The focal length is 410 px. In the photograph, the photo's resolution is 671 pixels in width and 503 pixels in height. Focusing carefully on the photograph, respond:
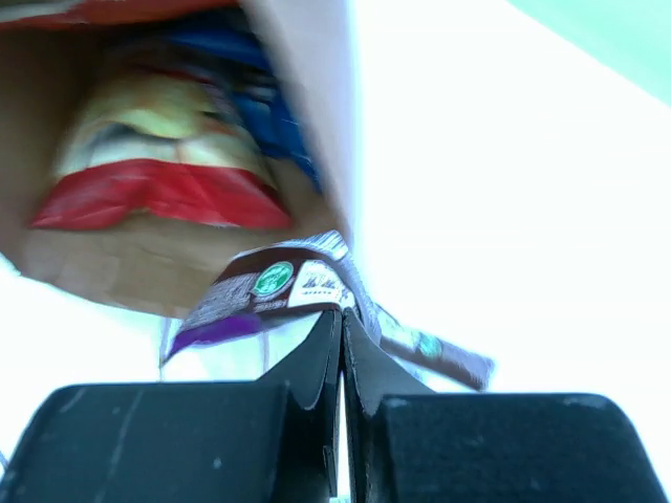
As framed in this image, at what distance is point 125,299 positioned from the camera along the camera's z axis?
0.252 m

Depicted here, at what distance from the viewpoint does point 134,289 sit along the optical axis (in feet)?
0.845

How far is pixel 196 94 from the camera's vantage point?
0.284 meters

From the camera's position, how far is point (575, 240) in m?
0.398

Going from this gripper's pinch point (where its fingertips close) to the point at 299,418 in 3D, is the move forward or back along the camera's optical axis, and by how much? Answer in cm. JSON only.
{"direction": "back", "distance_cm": 10.6}

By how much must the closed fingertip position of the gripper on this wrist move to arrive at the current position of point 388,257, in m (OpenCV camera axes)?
(0.043, -0.019, 0.236)

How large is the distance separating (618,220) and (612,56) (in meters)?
0.217

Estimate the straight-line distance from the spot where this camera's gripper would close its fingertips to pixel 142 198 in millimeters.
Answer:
177

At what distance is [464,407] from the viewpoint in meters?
0.033

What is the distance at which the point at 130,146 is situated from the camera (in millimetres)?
259

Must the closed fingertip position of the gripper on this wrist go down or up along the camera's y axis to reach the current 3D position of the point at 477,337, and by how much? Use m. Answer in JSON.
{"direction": "down", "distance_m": 0.052}

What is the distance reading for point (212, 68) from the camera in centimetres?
30.3

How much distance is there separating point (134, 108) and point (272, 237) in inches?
4.83

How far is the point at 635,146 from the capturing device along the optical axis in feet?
1.442

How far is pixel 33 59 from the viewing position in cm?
24.9

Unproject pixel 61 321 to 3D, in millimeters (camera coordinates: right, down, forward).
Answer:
(-246, 55, 355)

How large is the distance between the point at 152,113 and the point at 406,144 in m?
0.252

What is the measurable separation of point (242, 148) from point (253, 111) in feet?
0.139

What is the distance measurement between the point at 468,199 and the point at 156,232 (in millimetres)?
286

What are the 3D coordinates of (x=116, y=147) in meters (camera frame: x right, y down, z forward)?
(-0.143, -0.070, 0.258)

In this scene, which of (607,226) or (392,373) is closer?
(392,373)

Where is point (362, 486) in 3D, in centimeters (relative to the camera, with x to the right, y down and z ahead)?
(0.3, 3.7, 6.6)

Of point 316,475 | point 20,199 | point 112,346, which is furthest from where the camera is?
point 112,346

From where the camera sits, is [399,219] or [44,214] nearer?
[44,214]

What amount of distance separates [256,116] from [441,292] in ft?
0.716

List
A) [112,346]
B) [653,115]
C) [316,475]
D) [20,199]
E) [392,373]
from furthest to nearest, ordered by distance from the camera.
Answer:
[653,115] > [112,346] > [20,199] > [392,373] > [316,475]

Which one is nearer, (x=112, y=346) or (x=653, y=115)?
(x=112, y=346)
